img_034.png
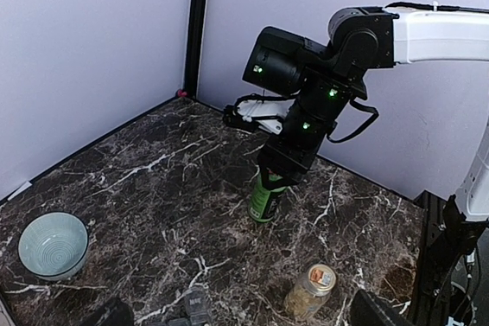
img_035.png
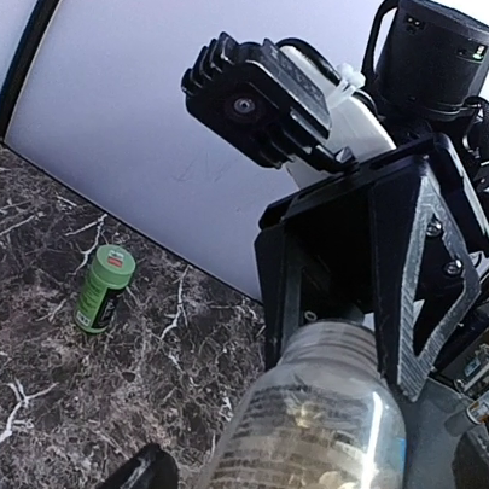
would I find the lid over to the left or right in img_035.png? left
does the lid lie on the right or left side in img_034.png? right
